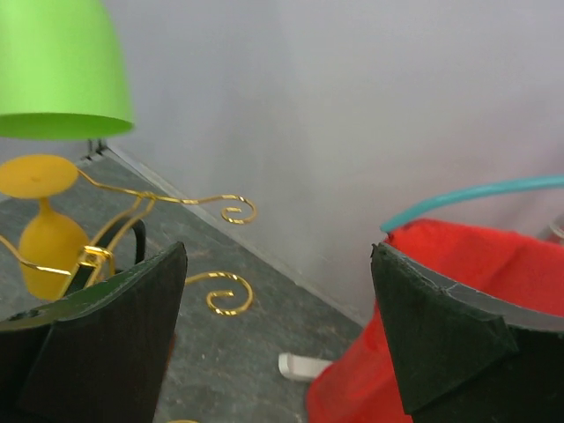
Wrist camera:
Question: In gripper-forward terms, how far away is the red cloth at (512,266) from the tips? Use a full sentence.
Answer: The forward distance from the fingertips along the gripper's pointing direction to the red cloth at (512,266) is 2.6 inches.

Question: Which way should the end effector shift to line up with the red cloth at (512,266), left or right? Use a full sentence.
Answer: Compared with the jaws, the red cloth at (512,266) is off to the right.

